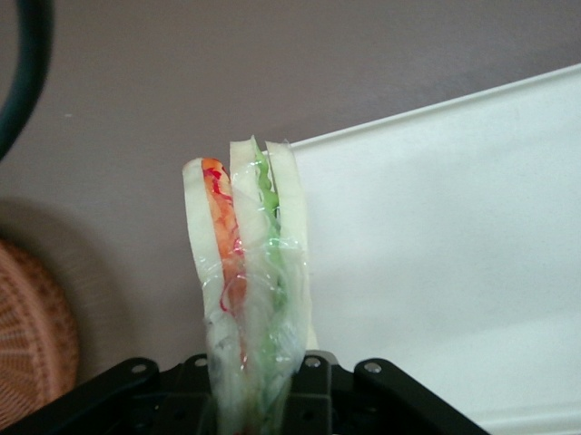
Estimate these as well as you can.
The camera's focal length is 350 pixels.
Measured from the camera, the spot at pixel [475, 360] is 28cm away.
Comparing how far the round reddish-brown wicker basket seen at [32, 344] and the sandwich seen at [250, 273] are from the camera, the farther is the round reddish-brown wicker basket.
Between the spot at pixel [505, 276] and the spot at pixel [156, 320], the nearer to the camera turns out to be the spot at pixel [505, 276].
